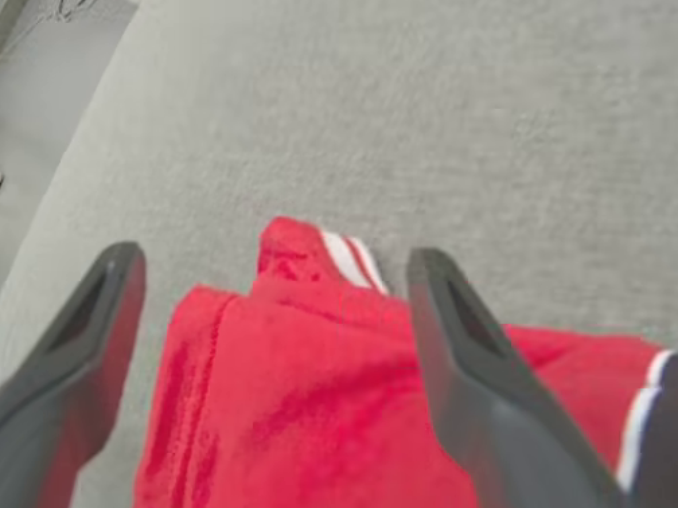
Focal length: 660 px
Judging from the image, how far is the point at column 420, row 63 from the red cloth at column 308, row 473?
163 millimetres.
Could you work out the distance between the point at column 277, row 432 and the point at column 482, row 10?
172 millimetres.
